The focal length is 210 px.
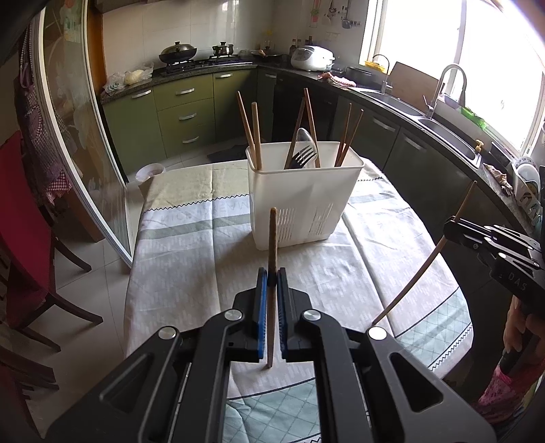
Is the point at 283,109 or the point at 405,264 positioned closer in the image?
the point at 405,264

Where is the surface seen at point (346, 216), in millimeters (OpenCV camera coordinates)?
(151, -14, 400)

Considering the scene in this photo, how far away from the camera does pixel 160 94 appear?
1.17 meters

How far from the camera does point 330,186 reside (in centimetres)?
25.3

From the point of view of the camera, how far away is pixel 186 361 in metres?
0.06

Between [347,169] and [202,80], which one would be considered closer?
[347,169]

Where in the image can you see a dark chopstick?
(272,239)

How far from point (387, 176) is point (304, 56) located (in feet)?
3.49

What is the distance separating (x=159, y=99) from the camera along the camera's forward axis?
119.1 cm

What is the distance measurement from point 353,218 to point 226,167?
0.31 metres

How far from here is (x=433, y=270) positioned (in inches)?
12.69

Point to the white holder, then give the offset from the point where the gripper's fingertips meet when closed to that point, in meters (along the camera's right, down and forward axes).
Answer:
(303, 204), offset (0.043, -0.059, 0.140)

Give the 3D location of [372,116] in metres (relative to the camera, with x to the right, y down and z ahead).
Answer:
(0.503, -0.528, 0.852)

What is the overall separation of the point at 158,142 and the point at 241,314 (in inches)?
70.35

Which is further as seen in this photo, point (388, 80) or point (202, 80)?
point (202, 80)

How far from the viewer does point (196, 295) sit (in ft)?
0.92

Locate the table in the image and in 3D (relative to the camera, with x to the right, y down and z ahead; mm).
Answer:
(176,259), at (-154, 59, 317)

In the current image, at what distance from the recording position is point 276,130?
1610 mm

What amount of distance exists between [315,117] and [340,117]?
0.21 m

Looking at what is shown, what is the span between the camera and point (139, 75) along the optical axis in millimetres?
1092
